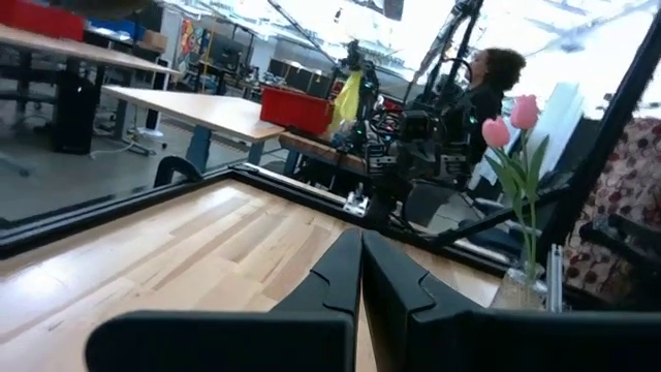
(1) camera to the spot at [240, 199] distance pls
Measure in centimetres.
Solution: Depth: 69.0 cm.
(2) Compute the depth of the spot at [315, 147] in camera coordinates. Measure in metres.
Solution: 1.803 m, roughly.
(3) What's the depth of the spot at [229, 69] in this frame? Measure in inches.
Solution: Approximately 197.3 in.
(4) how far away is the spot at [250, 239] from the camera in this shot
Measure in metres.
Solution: Depth: 0.545 m.
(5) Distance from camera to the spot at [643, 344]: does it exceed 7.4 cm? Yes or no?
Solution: no
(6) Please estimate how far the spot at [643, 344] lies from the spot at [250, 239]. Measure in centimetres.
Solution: About 54.0 cm apart.
